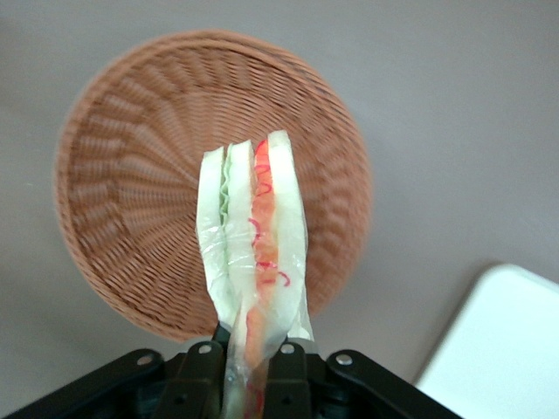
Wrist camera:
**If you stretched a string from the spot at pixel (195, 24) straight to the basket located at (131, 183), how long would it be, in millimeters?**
roughly 174 mm

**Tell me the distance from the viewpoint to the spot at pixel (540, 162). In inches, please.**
roughly 14.0 in

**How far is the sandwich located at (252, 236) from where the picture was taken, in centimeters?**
roughly 15.2 cm

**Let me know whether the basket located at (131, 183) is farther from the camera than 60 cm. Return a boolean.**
false

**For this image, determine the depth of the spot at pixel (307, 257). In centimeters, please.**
roughly 35.7 cm

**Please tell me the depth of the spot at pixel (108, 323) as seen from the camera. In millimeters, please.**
roughly 395 mm

